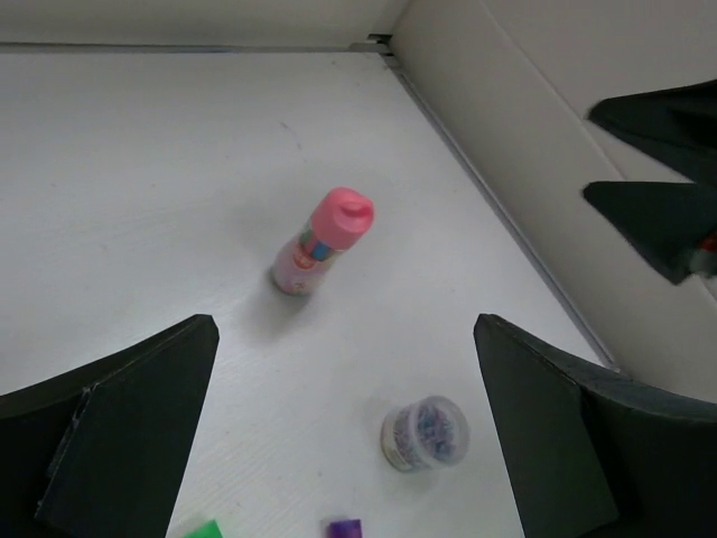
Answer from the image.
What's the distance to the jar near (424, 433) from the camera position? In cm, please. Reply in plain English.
In camera coordinates, the jar near (424, 433) has a depth of 36.1 cm.

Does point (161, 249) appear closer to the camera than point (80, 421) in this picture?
no

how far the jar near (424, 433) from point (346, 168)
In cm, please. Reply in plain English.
As the crow flies, the jar near (424, 433) to point (346, 168) is 32.2 cm.

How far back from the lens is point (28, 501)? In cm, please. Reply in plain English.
The depth of point (28, 501) is 6.8 cm.

